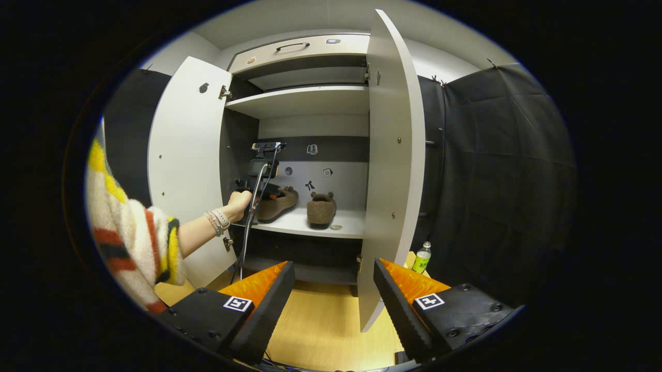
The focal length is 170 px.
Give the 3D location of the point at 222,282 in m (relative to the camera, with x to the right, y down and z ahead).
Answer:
(-0.453, 0.435, 0.463)

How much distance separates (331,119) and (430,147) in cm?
69.7

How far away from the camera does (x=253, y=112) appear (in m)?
0.534

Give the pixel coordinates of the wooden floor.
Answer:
(320, 325)

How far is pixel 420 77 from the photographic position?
0.792 m

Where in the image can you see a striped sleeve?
(129, 232)

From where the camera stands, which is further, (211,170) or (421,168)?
(211,170)

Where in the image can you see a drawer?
[295, 49]

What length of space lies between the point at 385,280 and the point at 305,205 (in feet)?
1.977

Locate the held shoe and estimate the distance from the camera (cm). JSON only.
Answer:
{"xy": [279, 202], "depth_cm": 51.4}

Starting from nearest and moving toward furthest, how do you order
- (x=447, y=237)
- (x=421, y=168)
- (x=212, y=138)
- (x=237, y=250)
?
(x=421, y=168), (x=212, y=138), (x=237, y=250), (x=447, y=237)

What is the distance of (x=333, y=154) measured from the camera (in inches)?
26.21

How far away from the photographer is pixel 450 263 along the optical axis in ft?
2.602

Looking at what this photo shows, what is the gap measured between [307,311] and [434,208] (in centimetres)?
103.7

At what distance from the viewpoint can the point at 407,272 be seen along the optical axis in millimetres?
106

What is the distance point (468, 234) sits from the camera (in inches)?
27.40

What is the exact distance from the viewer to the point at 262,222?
475 millimetres

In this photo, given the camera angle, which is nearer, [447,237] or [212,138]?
[212,138]

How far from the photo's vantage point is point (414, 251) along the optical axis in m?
1.068

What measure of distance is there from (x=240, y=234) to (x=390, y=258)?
0.585 m

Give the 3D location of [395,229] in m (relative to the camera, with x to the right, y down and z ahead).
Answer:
(0.070, 0.049, 0.169)

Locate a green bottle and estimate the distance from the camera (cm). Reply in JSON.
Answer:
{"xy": [422, 257], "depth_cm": 56.4}
